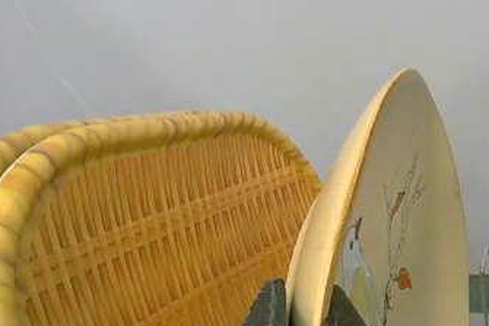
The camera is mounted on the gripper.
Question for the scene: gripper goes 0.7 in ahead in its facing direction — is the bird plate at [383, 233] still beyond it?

Yes

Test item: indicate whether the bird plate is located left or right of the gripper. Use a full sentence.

The side of the gripper that the bird plate is on is the right.

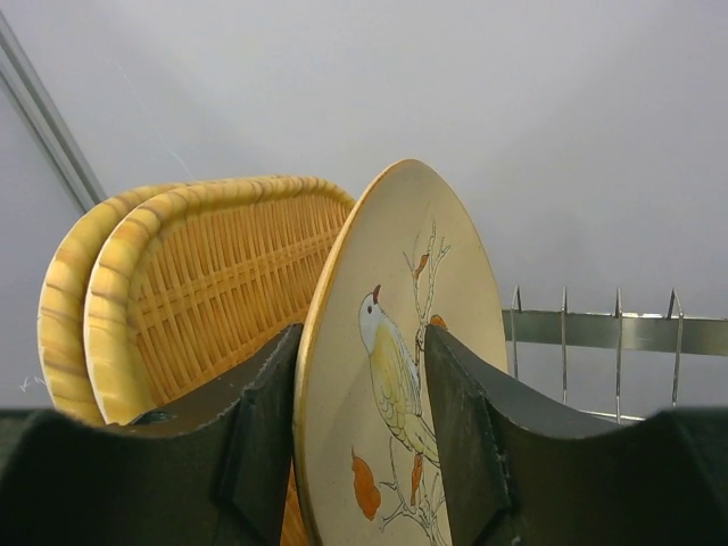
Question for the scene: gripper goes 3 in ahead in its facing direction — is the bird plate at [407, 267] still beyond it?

No

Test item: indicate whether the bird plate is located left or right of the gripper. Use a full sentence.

The side of the gripper that the bird plate is on is the right.

